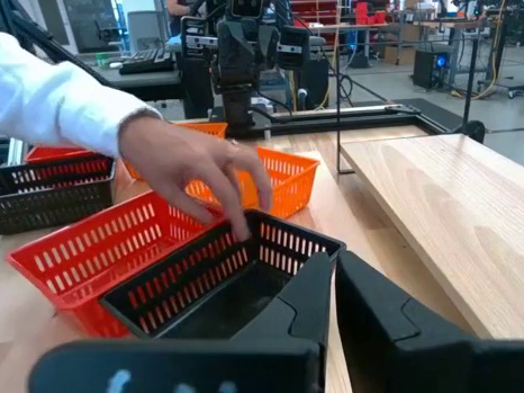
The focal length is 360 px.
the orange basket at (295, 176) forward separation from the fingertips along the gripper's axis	14 inches
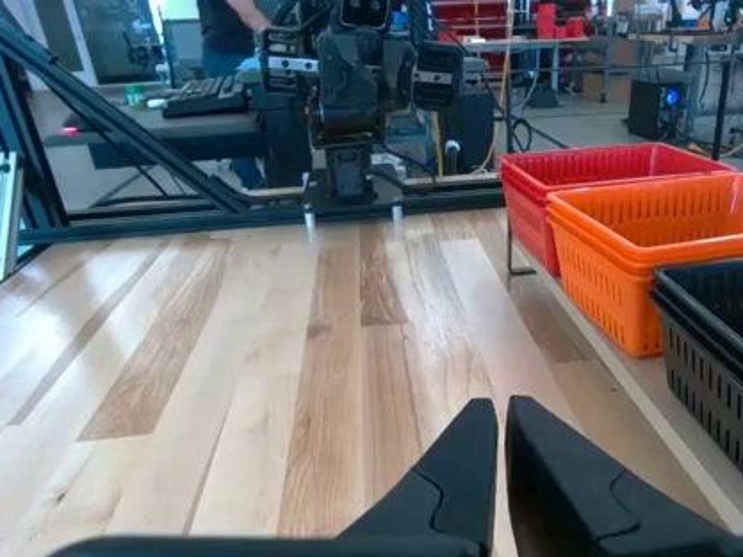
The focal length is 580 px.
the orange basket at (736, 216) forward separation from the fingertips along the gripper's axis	14 inches
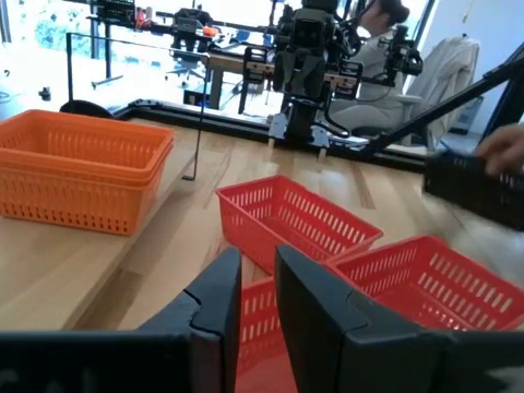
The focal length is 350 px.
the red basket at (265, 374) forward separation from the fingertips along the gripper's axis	5 inches
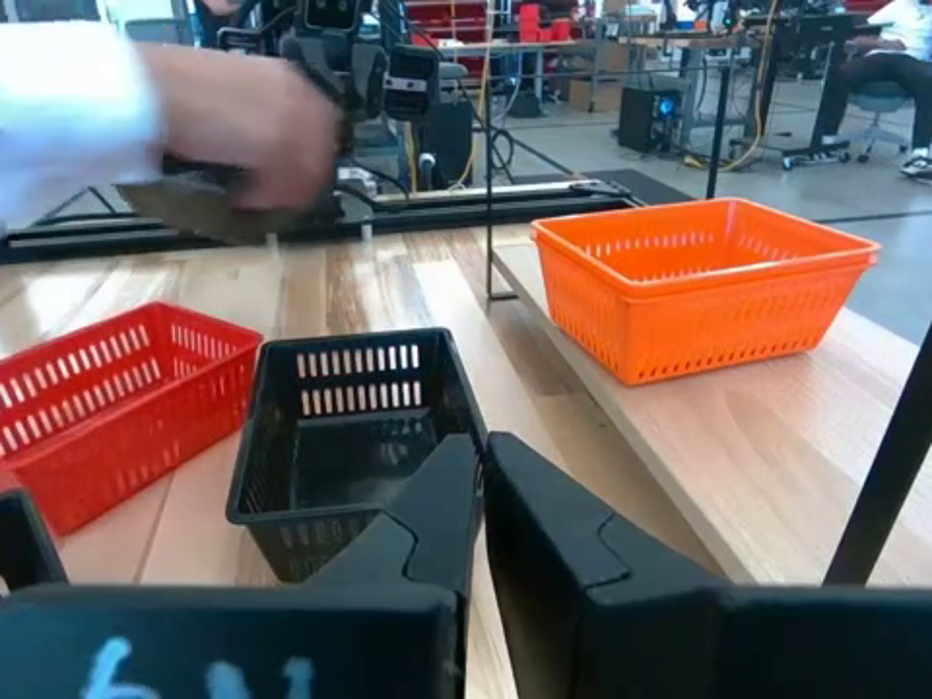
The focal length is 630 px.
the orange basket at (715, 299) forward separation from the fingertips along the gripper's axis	9 inches
